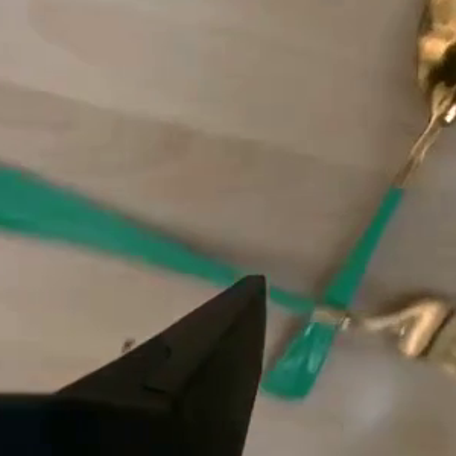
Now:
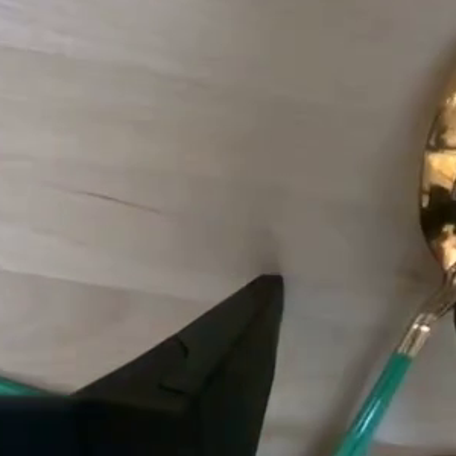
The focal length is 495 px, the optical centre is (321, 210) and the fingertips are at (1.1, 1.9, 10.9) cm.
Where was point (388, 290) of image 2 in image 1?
[383, 140]
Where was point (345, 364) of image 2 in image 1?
[348, 204]
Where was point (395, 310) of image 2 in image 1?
[389, 157]
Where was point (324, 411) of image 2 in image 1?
[329, 248]
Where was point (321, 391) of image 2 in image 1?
[328, 230]
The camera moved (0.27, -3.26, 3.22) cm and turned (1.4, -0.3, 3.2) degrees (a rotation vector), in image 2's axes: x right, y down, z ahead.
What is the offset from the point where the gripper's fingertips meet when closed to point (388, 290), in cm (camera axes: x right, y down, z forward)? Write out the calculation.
In image 1: (383, 140)
Lens distortion: small
Corrected for the turn = (383, 140) rotated by (-1.4, 0.3, -3.2) degrees = (382, 149)
Parallax in y = 149 - 290 = -141 px
Pixels from centre = 149 - 210 = -61 px
Depth = (focal length * move down - pixels from centre * move ahead) / parallax = (495 * (-3.26) - (-61) * 3.22) / (-141) = (-1613.7 - (-196.42)) / (-141) = -1417.28 / (-141) = 10.1 cm
Right of the camera = (x - centre x) * depth / focal length = (388 - 321) * 10.1 / 495 = 1.4 cm
Down from the camera = (y - centre y) * depth / focal length = (290 - 210) * 10.1 / 495 = 1.6 cm
From the fingertips = (right, down, depth) - fingertips = (1.4, 1.6, 10.1) - (1.1, 1.9, 10.9) = (0.3, -0.3, -0.8) cm
Between the fingers? yes
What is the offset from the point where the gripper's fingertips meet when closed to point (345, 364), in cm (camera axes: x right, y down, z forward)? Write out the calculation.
In image 1: (348, 204)
Lens distortion: small
Corrected for the turn = (348, 204) rotated by (-1.4, 0.3, -3.2) degrees = (351, 215)
Parallax in y = 215 - 364 = -149 px
Pixels from centre = 215 - 210 = 5 px
Depth = (focal length * move down - pixels from centre * move ahead) / parallax = (495 * (-3.26) - 5 * 3.22) / (-149) = (-1613.7 - 16.1) / (-149) = -1629.8 / (-149) = 10.9 cm
Right of the camera = (x - centre x) * depth / focal length = (345 - 321) * 10.9 / 495 = 0.5 cm
Down from the camera = (y - centre y) * depth / focal length = (364 - 210) * 10.9 / 495 = 3.4 cm
From the fingertips = (right, down, depth) - fingertips = (0.5, 3.4, 10.9) - (1.1, 1.9, 10.9) = (-0.6, 1.5, 0.0) cm
Between the fingers? maybe
